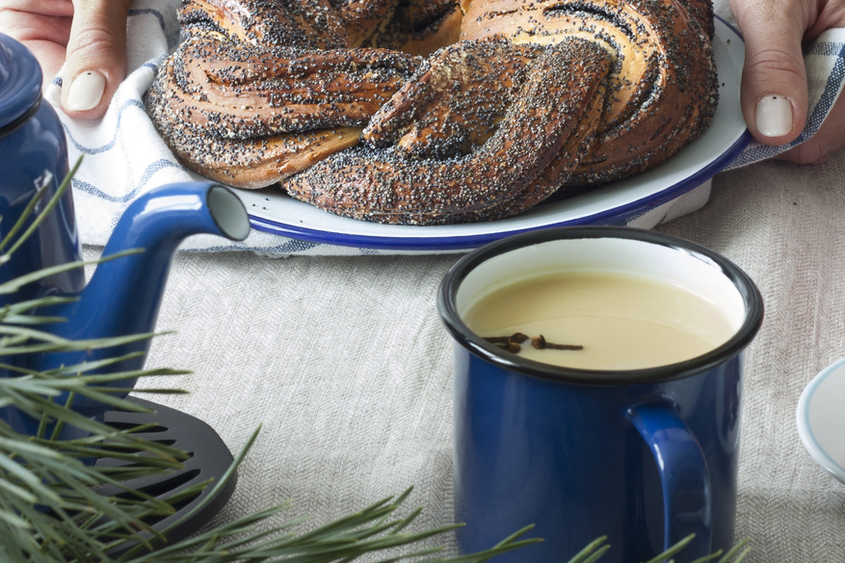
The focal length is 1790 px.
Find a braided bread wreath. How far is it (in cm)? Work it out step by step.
Pixel: (441, 55)
Opposite edges: (155, 81), (709, 33)
Size in the image = √((709 − 155)² + (81 − 33)²) = 556 px
Real size ≈ 23.9 cm
Distance = focal length × real size ÷ size in the image = 1790 × 23.9 ÷ 556 = 76.9 cm
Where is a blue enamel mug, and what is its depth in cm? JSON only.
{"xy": [596, 417], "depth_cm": 51.5}
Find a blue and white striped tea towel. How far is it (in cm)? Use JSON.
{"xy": [152, 160], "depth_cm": 75.0}
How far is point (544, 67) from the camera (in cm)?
75.7
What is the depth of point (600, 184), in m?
0.747
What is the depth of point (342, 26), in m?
0.813
